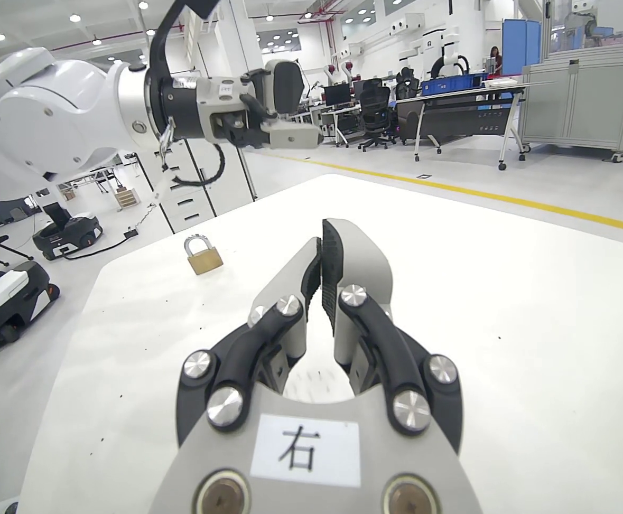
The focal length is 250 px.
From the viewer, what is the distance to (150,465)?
179mm

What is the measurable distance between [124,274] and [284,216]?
1.097 ft

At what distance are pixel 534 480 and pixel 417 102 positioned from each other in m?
4.26

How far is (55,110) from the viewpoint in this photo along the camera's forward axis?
0.18 meters

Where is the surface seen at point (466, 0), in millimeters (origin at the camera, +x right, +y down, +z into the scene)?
(3049, -4986, 4186)

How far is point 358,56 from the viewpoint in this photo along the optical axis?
214.74 inches

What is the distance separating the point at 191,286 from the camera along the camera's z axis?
14.89 inches

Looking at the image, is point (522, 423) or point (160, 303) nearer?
point (522, 423)

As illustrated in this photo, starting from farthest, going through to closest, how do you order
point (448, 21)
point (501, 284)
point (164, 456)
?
point (448, 21)
point (501, 284)
point (164, 456)

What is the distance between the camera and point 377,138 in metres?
4.39

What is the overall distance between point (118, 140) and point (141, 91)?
2.02 inches

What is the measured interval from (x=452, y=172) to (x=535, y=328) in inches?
108.73

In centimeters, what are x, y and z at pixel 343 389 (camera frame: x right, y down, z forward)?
(2.4, 9.8, 19.5)

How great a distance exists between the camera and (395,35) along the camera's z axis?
194.73 inches

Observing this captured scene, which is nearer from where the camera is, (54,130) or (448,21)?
(54,130)

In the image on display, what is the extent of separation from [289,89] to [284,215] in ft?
0.89

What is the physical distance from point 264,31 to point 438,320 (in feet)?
23.31

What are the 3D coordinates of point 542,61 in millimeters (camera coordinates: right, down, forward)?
(2172, -1811, 2049)

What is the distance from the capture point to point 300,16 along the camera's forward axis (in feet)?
16.59

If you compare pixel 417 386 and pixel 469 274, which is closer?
pixel 417 386

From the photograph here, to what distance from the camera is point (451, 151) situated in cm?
309.9

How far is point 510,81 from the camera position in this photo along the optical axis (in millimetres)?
2002

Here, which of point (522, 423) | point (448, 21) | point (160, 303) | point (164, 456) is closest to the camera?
point (522, 423)
